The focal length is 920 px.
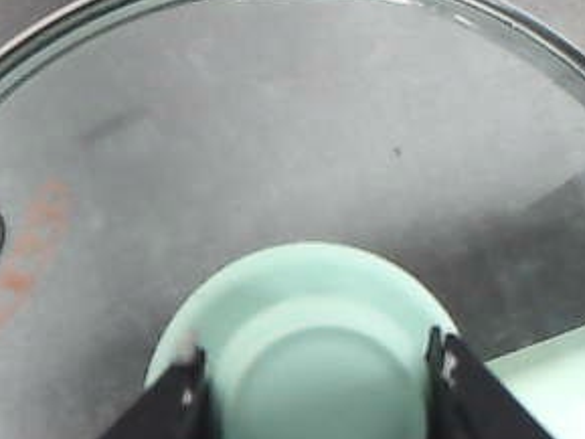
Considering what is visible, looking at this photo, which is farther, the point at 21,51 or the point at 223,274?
the point at 21,51

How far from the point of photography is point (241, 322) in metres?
0.112

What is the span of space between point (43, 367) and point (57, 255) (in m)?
0.041

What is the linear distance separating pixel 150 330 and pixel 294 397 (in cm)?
24.5

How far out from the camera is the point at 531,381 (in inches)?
10.86

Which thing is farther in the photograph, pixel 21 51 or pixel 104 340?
pixel 104 340

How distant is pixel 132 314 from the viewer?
34.7 cm

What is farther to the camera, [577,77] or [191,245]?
[191,245]

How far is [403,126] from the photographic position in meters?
0.368

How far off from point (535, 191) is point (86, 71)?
0.233 metres

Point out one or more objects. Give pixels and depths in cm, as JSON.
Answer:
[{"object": "lid", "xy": [268, 272], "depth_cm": 11.4}]

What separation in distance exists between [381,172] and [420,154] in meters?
0.018

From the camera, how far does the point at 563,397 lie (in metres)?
0.275

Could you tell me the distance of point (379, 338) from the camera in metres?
0.108

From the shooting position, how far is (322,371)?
10.7 cm

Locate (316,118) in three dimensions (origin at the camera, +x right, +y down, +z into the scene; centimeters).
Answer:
(1.0, -4.1, 36.7)

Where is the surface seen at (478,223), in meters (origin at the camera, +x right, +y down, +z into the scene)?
(0.073, 0.002, 0.360)

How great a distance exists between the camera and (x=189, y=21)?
0.177 m
